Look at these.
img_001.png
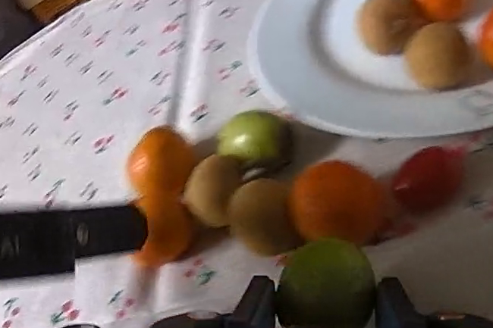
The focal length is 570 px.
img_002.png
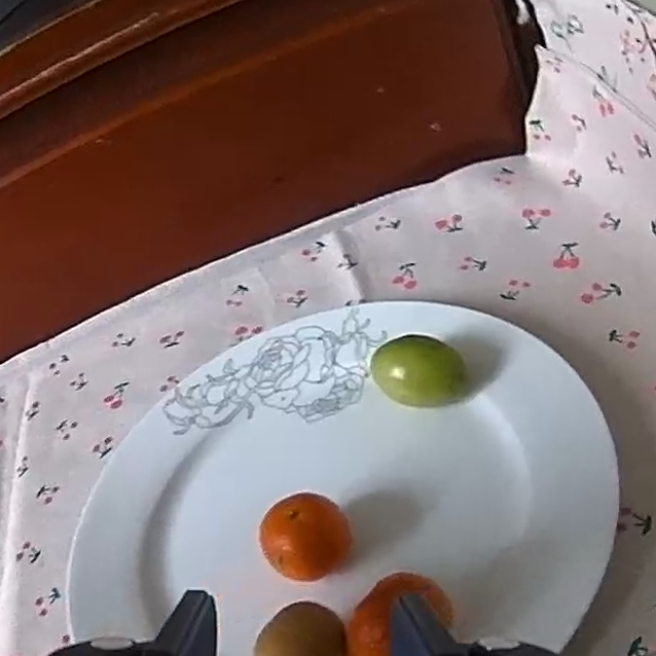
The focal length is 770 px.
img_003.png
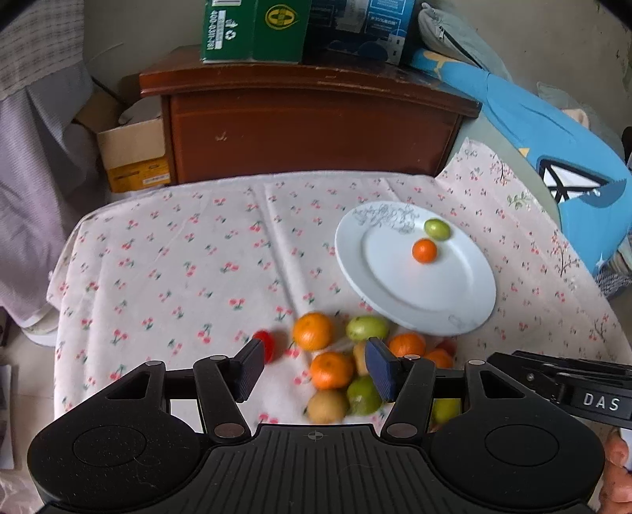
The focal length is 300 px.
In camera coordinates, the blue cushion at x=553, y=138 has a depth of eleven inches.
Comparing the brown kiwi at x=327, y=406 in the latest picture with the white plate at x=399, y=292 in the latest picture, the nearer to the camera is the brown kiwi.
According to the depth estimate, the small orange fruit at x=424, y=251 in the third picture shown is thirteen inches from the camera.
